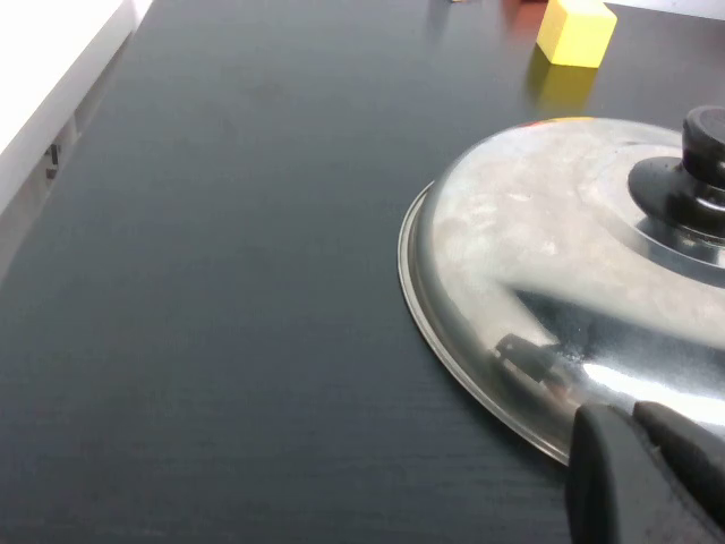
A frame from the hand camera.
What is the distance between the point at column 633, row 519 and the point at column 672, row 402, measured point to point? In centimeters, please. 16.2
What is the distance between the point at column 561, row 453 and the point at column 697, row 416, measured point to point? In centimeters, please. 4.4
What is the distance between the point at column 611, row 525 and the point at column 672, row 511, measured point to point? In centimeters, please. 0.7
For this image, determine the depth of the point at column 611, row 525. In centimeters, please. 8.2
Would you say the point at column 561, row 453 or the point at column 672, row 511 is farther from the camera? point at column 561, row 453
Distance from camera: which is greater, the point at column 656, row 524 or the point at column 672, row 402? point at column 672, row 402
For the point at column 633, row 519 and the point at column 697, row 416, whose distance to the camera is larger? point at column 697, row 416
